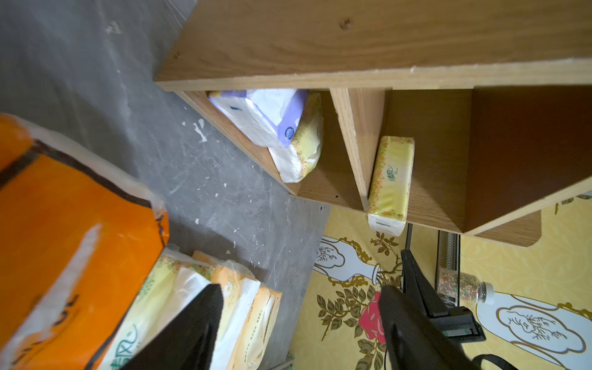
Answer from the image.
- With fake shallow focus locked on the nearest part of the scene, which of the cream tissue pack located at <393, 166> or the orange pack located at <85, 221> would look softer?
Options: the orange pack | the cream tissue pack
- the cream tissue pack
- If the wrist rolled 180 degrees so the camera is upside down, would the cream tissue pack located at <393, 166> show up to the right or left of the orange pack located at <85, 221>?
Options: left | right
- left
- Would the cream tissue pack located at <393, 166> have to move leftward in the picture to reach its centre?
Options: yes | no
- yes
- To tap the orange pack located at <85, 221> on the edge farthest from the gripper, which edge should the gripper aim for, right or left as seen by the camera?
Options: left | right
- left
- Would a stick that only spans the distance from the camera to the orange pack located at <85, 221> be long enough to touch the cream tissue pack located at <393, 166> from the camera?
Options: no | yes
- no
